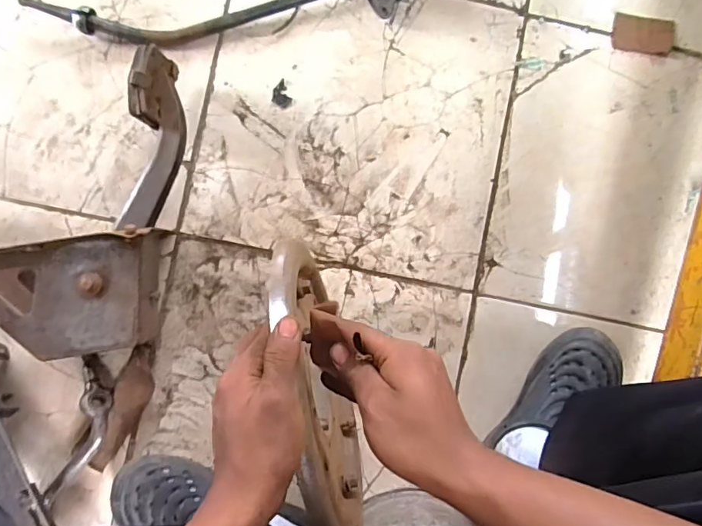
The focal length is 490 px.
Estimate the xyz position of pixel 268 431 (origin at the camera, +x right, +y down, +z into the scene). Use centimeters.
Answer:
(-5.2, 10.7, 31.2)

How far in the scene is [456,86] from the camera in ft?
2.173

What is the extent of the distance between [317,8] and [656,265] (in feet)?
1.904

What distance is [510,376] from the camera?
662mm

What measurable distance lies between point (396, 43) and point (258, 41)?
0.185 metres

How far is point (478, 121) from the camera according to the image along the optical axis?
65.8cm

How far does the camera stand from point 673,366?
51.7cm

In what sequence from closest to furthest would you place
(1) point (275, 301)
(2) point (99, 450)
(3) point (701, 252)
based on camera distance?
(1) point (275, 301) < (3) point (701, 252) < (2) point (99, 450)

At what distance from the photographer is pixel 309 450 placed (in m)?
0.351

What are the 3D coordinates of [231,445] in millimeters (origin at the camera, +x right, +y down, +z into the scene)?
(-75, 116, 312)

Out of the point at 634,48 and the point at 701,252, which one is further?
the point at 634,48

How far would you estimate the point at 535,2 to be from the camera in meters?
0.662

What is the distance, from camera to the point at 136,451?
0.651 m

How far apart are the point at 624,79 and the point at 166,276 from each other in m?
0.682

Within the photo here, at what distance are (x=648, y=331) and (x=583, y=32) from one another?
424 mm

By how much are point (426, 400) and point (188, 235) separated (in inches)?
18.03

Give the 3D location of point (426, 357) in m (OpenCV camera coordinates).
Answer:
(0.054, 0.067, 0.341)

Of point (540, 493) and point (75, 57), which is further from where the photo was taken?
point (75, 57)

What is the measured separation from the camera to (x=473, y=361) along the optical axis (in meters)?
0.658

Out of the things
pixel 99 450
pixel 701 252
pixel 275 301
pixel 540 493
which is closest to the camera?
pixel 540 493

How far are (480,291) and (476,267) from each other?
0.110 feet

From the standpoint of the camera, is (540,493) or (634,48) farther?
(634,48)

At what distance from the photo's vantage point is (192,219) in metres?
0.666
